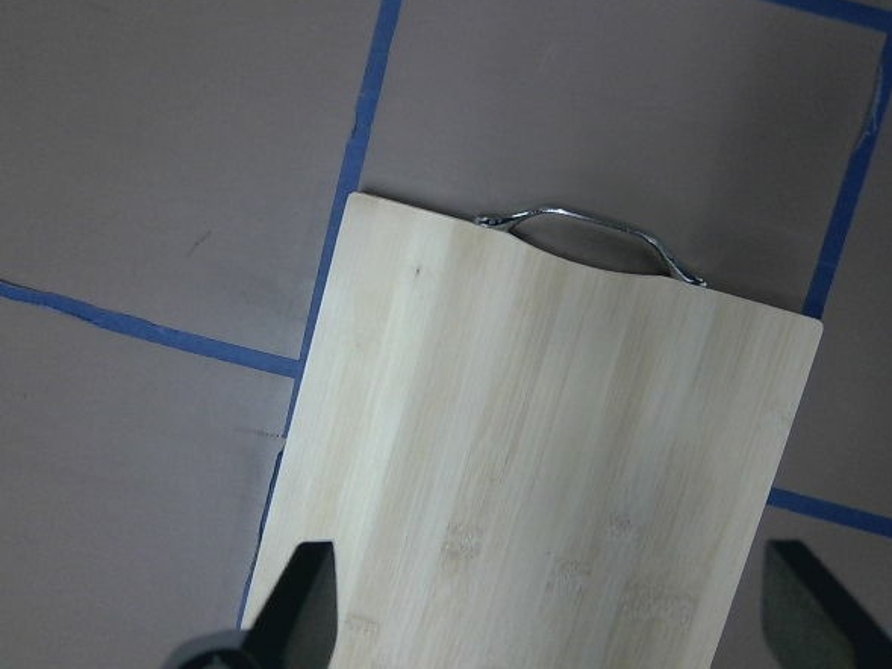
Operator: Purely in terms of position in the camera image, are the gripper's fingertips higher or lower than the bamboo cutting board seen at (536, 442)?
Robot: Lower.
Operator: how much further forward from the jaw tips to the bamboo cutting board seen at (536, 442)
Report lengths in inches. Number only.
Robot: 7.4
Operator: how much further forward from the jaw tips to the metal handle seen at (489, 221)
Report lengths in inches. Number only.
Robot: 7.9
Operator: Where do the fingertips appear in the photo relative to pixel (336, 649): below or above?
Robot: Above.
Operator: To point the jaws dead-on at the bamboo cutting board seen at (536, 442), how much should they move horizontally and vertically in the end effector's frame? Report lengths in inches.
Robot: right by 0.4; down by 1.2
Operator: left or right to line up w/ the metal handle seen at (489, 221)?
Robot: left
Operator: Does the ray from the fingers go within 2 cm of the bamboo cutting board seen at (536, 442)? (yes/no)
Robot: No.
